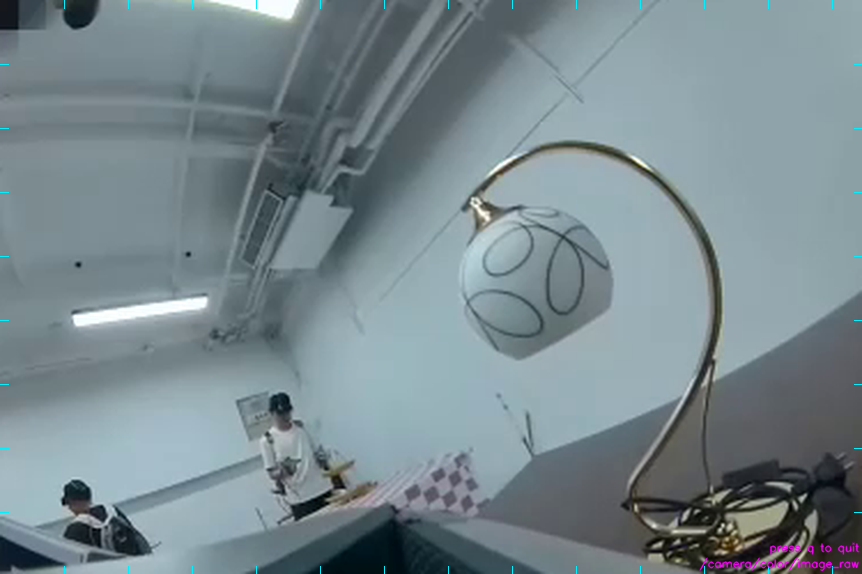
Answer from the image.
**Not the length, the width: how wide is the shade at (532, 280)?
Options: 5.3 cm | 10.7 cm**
10.7 cm

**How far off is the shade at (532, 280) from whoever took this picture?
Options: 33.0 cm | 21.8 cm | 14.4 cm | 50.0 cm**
21.8 cm

